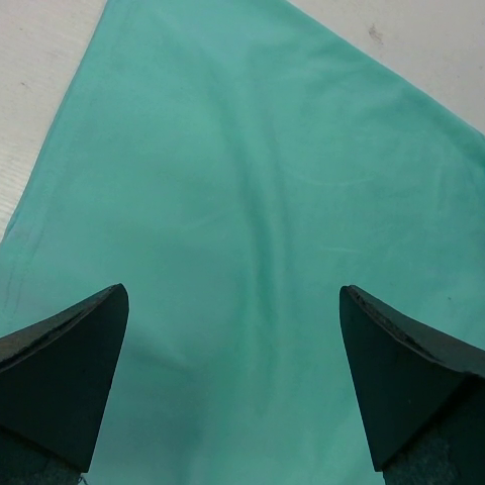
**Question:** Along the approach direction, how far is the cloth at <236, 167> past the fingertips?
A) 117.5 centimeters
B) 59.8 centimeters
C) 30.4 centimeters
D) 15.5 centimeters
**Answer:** D) 15.5 centimeters

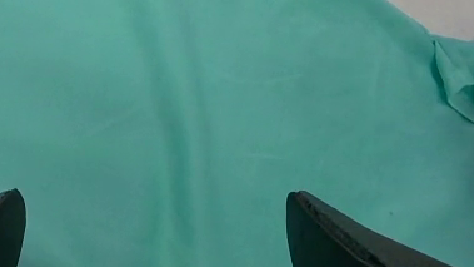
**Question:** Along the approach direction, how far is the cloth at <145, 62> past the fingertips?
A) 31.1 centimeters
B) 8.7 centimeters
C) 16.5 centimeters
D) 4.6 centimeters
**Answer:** C) 16.5 centimeters

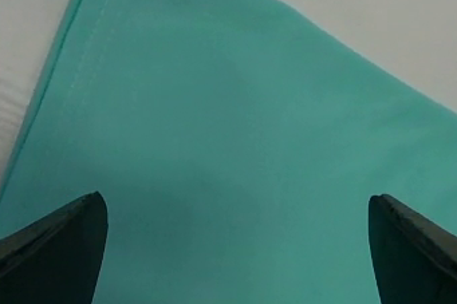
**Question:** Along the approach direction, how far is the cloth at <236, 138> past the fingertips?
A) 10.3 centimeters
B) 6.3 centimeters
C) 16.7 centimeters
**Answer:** B) 6.3 centimeters

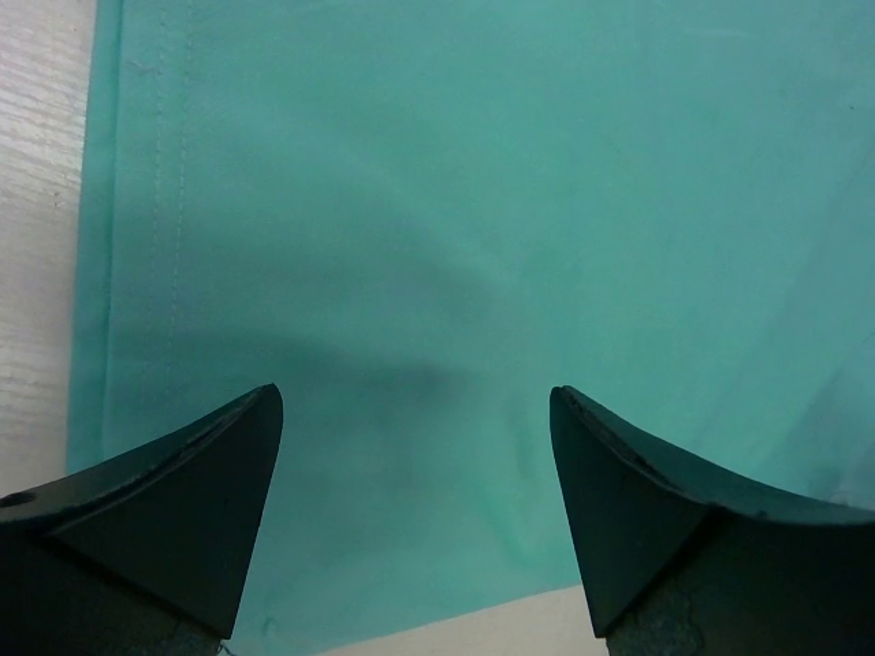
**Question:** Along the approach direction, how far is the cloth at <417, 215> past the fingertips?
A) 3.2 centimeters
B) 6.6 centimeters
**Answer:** B) 6.6 centimeters

